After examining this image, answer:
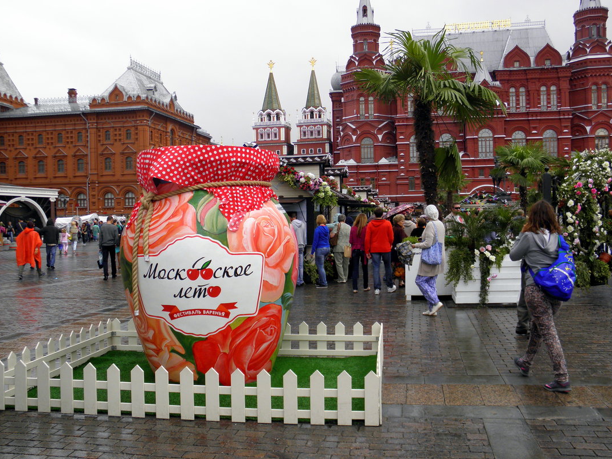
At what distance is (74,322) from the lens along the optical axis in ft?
27.6

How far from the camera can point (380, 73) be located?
1348cm

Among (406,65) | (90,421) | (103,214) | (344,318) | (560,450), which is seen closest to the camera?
(560,450)

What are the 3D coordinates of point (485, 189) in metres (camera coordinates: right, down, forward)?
(20.43, -4.57, 63.14)

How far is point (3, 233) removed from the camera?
34.9 meters

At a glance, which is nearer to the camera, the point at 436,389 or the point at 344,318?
the point at 436,389

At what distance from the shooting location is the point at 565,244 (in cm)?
511

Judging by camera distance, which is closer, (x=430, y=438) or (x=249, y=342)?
(x=430, y=438)

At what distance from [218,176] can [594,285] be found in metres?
8.30

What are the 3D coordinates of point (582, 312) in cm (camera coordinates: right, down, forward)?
(428, 129, 857)

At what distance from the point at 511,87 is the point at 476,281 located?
63.5 metres

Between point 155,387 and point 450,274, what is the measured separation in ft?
20.8

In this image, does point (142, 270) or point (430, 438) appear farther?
point (142, 270)

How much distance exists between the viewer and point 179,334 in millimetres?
4556

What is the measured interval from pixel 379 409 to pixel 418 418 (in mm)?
370

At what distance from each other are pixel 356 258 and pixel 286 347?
6.24 meters

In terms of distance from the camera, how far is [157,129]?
54.3 meters

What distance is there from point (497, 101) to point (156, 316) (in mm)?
10193

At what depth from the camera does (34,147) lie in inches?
2249

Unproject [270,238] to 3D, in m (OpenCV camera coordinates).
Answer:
(-0.30, 0.07, 4.70)

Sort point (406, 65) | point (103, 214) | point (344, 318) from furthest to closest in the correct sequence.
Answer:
point (103, 214), point (406, 65), point (344, 318)

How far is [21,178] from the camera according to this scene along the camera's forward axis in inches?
2274

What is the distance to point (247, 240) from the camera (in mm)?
4550
